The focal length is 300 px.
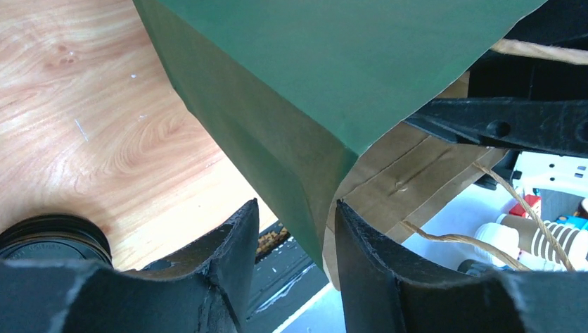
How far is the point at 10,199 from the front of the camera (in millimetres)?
276

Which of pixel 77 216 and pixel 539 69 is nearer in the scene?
pixel 539 69

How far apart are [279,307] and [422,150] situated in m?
0.33

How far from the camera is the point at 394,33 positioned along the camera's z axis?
124 mm

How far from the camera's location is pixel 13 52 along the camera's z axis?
25.9 centimetres

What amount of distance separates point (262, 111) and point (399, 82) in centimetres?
5.9

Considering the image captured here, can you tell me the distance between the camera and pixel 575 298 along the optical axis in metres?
0.03

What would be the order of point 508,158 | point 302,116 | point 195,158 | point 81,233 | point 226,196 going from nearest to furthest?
1. point 302,116
2. point 81,233
3. point 195,158
4. point 226,196
5. point 508,158

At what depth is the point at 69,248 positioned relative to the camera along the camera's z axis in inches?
10.14

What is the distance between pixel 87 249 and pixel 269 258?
0.23 m

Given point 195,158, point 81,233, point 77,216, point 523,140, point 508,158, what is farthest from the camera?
point 508,158

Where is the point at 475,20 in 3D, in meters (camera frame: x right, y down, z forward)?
(0.075, -0.061, 0.124)

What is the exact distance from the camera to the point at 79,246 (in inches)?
10.25

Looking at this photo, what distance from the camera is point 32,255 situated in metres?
0.25

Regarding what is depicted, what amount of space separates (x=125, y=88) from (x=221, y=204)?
6.50 inches

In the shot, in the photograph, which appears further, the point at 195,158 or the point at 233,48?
the point at 195,158

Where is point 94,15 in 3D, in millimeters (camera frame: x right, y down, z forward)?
(-182, -138, 280)

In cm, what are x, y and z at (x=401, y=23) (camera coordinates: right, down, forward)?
(4.5, -5.9, 12.6)

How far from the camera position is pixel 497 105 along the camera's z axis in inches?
5.56

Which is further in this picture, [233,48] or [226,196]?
[226,196]

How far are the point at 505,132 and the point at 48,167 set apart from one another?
0.36 m

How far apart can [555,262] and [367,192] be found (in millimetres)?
687

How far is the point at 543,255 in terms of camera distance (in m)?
0.65
